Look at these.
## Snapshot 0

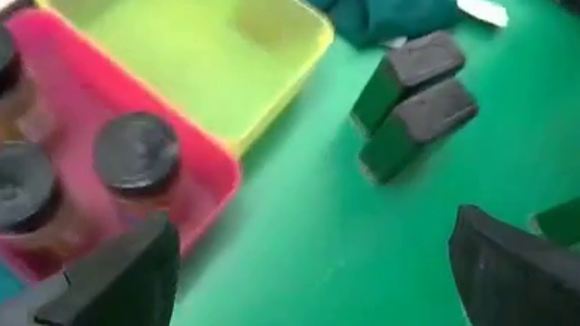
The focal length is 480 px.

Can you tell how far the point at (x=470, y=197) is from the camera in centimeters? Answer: 39.4 cm
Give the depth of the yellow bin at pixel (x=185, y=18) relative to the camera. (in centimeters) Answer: 40.5 cm
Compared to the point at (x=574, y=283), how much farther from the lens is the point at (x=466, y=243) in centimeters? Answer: 2.8 cm
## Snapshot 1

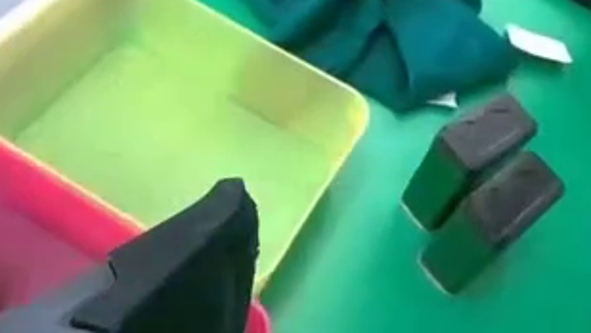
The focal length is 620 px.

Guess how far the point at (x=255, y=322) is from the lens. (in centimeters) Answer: 29.0 cm
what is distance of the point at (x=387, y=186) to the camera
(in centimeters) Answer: 39.8 cm
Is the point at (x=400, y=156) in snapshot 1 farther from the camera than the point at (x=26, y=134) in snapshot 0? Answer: Yes
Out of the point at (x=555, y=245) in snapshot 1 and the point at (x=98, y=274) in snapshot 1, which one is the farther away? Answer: The point at (x=555, y=245) in snapshot 1
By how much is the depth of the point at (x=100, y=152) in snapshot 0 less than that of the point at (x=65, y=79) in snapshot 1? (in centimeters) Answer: 15.2 cm
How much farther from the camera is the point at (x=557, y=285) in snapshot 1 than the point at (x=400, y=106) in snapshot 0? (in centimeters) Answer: 6.4 cm
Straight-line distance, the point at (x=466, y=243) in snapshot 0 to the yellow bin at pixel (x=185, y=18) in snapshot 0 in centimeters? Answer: 36.0 cm
